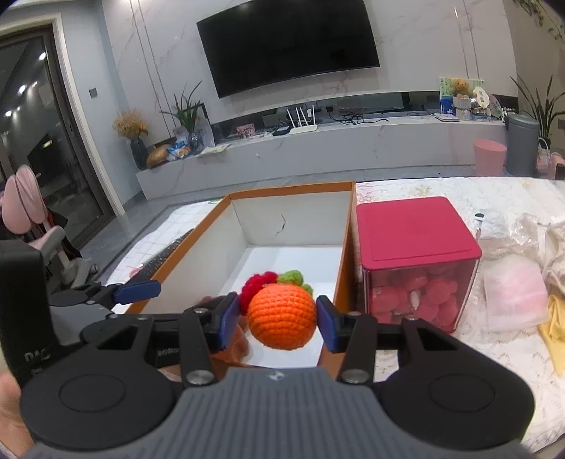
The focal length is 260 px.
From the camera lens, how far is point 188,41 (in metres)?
1.564

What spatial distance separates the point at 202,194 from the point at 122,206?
3.016ft

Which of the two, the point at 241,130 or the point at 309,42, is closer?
the point at 309,42

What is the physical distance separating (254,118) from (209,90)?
0.444 meters

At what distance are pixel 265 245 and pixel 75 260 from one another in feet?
4.997

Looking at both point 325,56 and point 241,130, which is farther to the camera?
point 241,130

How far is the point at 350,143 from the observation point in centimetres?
157.5

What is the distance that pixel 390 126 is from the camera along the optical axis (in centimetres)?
143.3

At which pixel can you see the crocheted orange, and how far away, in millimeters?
(281, 316), 110 millimeters

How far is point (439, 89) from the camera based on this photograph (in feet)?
4.468

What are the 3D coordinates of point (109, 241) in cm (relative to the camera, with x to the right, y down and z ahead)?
(-132.9, 3.3, 175.4)

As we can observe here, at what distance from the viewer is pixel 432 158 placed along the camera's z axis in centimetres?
145.8

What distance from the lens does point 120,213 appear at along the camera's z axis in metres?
2.180

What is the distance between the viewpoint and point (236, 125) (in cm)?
197.9

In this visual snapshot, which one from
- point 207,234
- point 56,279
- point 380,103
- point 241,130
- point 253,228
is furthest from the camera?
point 241,130

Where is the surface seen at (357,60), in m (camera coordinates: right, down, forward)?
(0.496, -1.134, 1.362)

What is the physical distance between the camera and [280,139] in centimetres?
168.2

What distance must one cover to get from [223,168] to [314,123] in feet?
2.472
